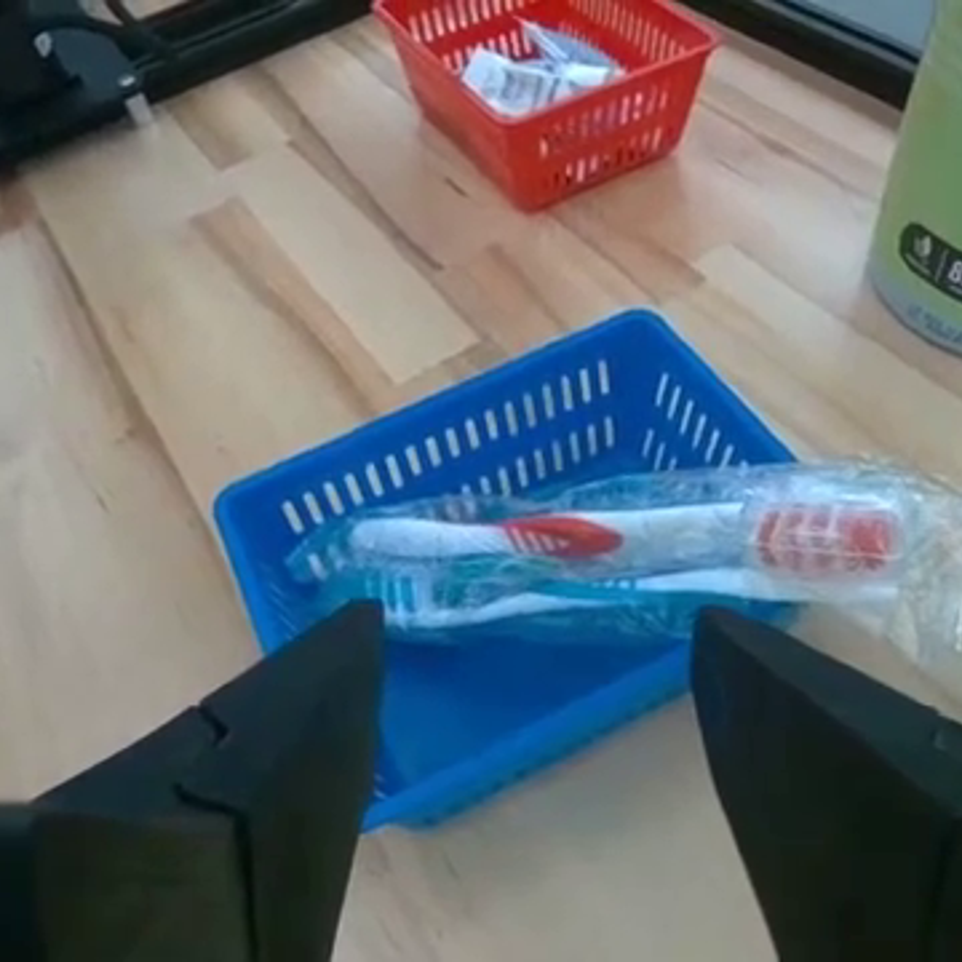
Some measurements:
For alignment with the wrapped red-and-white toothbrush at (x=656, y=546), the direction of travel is right.
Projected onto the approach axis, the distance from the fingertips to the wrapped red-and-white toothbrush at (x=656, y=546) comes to 10 cm.
